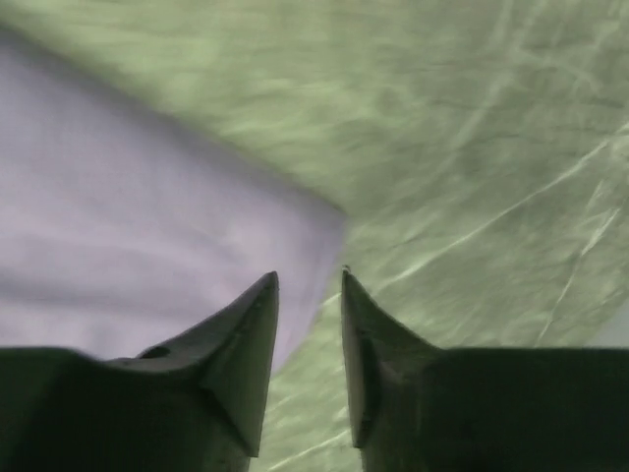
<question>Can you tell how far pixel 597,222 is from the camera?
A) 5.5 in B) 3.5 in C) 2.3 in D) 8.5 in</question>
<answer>D</answer>
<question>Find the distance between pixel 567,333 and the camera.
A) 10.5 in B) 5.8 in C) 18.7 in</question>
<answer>A</answer>
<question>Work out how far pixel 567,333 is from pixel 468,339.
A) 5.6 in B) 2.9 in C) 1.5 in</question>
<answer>B</answer>
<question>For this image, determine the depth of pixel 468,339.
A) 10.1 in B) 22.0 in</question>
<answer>A</answer>
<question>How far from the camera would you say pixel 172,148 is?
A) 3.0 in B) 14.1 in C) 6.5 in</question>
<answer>C</answer>
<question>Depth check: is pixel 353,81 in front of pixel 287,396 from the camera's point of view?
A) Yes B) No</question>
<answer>A</answer>
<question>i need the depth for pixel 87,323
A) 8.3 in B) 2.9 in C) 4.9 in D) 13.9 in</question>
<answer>A</answer>
